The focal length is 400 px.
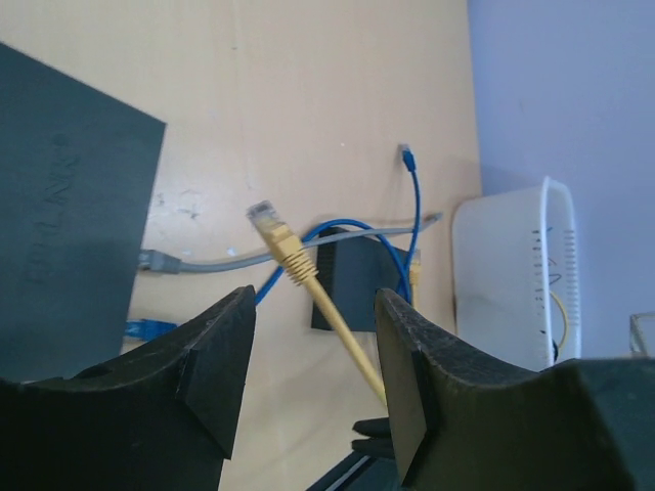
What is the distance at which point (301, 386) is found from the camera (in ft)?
1.225

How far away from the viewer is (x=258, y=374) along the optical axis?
334mm

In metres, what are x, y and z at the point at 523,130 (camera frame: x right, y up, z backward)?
(0.372, 0.233, -0.765)

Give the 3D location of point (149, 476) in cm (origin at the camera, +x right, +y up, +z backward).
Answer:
(-3.1, -3.8, -6.8)

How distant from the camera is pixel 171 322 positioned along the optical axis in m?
0.259

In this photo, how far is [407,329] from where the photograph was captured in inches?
3.87

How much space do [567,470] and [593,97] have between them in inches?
33.18

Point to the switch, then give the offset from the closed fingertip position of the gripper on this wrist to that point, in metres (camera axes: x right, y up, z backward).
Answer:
[72, 205], offset (-0.130, 0.040, -0.059)

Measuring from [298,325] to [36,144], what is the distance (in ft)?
0.803

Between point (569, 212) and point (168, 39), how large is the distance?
2.303 ft

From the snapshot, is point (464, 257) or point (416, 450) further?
point (464, 257)

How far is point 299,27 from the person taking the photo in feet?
1.282

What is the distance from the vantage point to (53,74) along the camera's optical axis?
0.670 ft

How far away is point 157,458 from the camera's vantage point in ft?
0.223

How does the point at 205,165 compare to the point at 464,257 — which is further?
the point at 464,257

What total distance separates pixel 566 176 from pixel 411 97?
0.363 meters

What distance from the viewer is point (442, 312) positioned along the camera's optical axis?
62.3 cm

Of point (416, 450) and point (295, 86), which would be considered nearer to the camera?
point (416, 450)
